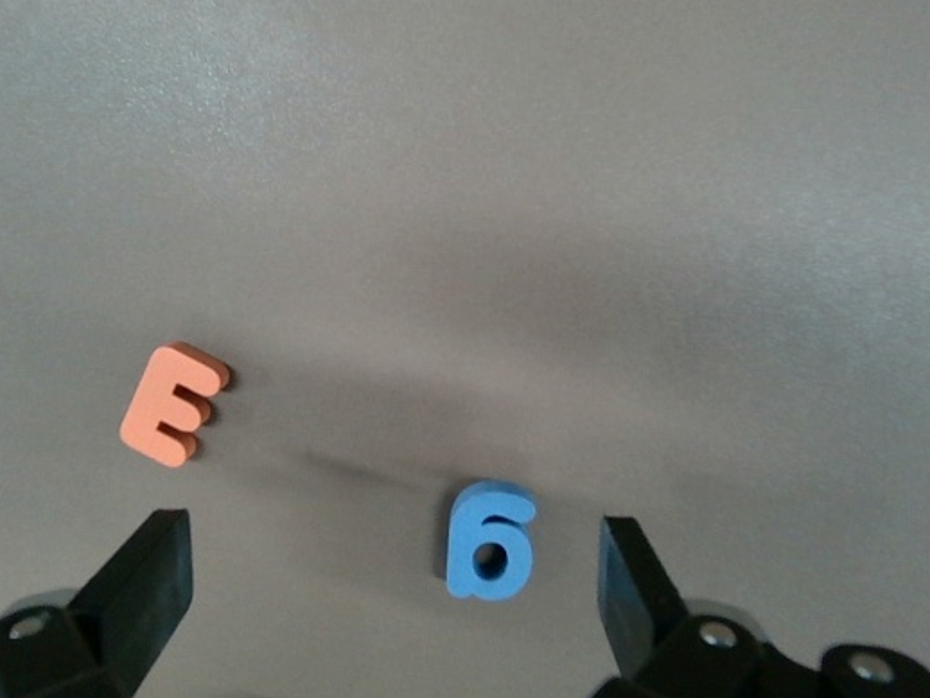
What is the distance between the camera and the blue letter at pixel x=489, y=546? Roughly is fine.
About 20 centimeters.
Is my end effector aligned on the blue letter at pixel x=489, y=546 inside 4 centimeters?
Yes.
